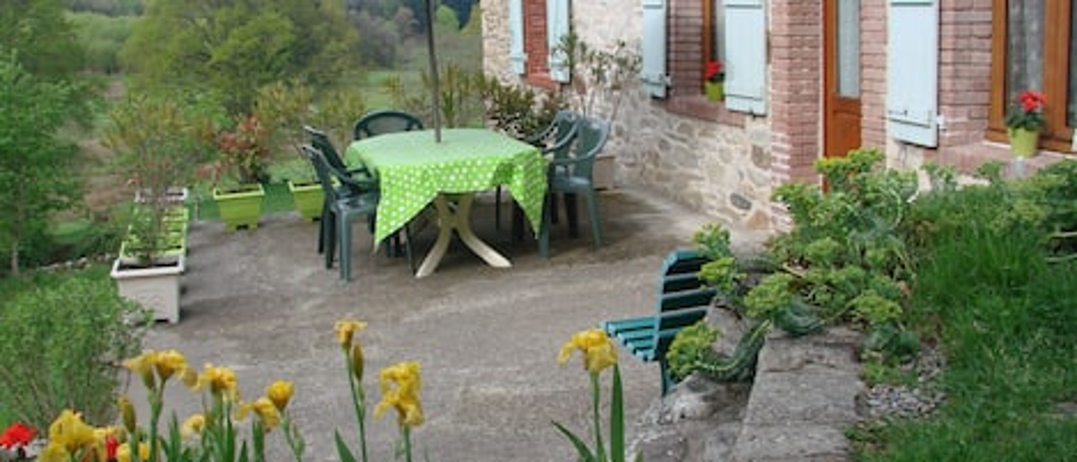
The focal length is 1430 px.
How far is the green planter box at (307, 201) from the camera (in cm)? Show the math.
Edge pixels: (305, 182), (305, 220)
Physical span ≈ 27.9 cm
Span in pixels = 220 - 182 = 38 px
Distance = focal length * physical span / span in pixels = 1430 * 27.9 / 38 = 1049.9 cm
